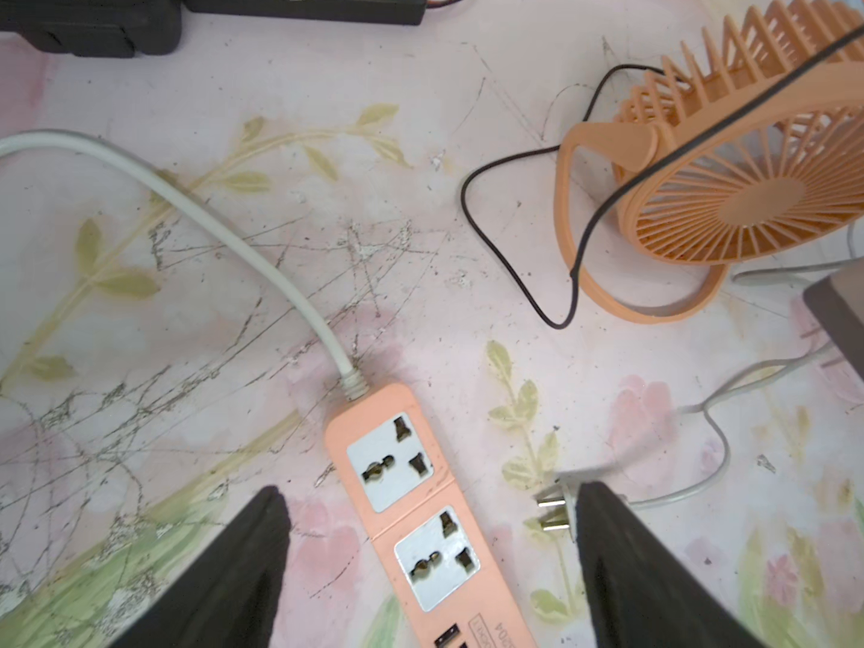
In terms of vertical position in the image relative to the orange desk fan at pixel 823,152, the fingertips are further down.
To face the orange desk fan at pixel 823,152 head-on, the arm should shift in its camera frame up.
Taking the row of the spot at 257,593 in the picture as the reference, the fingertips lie above it.
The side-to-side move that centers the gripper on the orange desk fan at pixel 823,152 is 17.7 cm right.
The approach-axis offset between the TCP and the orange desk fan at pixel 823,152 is 12.4 cm.
